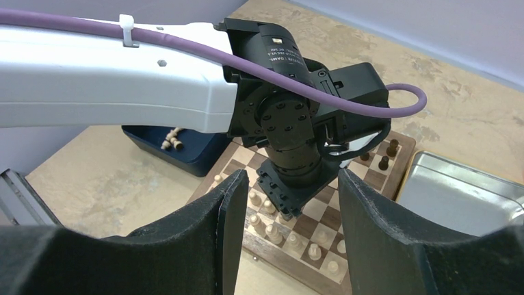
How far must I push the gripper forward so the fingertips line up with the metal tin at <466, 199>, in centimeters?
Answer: 14.1
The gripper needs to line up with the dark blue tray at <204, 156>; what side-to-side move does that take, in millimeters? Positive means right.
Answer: -152
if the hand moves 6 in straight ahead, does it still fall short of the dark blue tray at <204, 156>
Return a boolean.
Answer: true
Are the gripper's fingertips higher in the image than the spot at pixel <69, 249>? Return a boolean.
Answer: true
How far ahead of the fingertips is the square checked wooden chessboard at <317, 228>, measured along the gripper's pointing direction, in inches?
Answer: 3.8
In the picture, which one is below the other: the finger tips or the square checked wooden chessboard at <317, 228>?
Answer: the square checked wooden chessboard at <317, 228>
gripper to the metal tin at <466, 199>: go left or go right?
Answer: right
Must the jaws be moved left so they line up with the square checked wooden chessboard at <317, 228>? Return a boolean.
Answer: false
